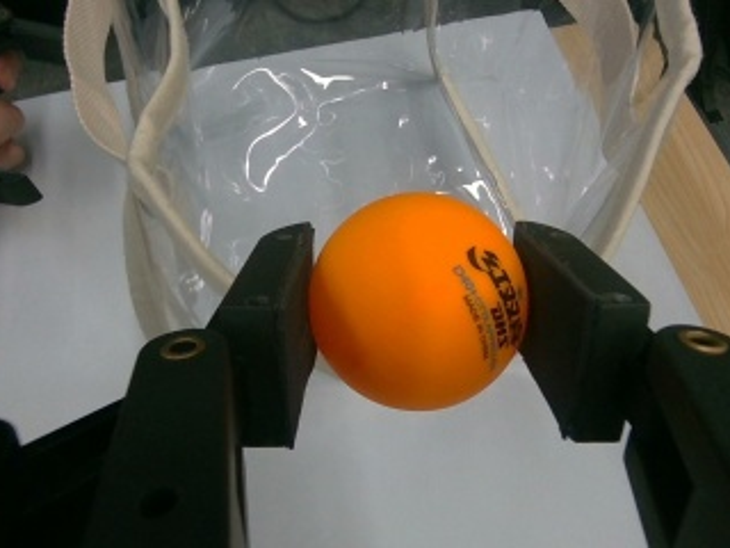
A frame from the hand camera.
Q: Tell me: the orange ball at <414, 300> or the spot at <51, 240>, which is nearer the camera?
A: orange ball at <414, 300>
Q: What depth would a depth sensor at the camera report for the spot at <555, 434> (cm)? Digits only.
A: 29.9
Q: In this picture, how far from the camera is the spot at <361, 508> (cm)? Digits only.
A: 28.6
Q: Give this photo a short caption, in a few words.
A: Gripper holding a ball over a clear bag
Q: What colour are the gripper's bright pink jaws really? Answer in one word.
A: Black
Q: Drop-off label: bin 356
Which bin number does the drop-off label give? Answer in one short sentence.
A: The drop-off label gives bin 356.
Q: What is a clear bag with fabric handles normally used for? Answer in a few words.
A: Carrying things
